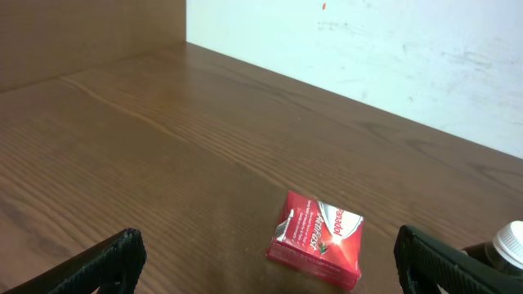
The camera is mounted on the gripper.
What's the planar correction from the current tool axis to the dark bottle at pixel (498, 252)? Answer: Move 0.174 metres right and 0.083 metres down.
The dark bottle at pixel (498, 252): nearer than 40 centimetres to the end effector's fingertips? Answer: Yes
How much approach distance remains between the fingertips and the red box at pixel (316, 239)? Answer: Around 0.115 metres to go.
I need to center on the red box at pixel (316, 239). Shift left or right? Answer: My answer: right.
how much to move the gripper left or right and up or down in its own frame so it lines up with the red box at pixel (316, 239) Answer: Move the gripper 0.050 metres right and 0.115 metres down.
